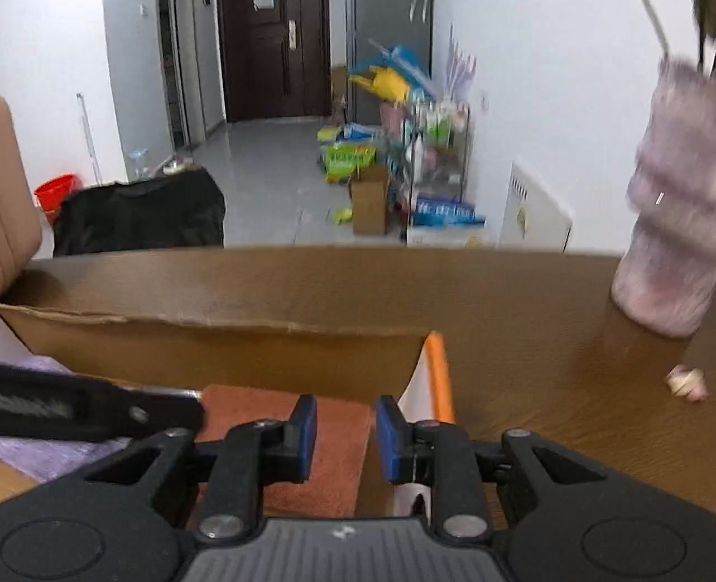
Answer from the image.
Between the terracotta cloth @ (333,464) and the surface at (534,350), what's closest to the camera? Return JSON.
Answer: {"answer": "terracotta cloth @ (333,464)"}
Range to the brown table @ (540,351)? I need it in inches. Return JSON.
Answer: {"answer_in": 11.8}
What distance is there between the terracotta cloth @ (333,464) and the brown table @ (540,351)? I need it in inches. Return JSON.
Answer: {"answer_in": 7.6}
